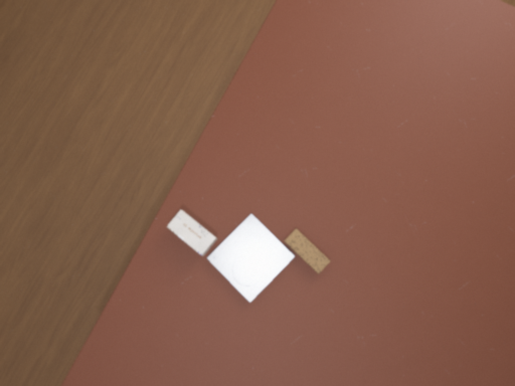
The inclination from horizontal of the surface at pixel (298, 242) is 1°.
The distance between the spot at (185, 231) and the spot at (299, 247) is 19 cm.
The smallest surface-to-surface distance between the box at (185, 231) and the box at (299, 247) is 11 cm.
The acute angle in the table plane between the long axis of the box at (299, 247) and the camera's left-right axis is 44°.
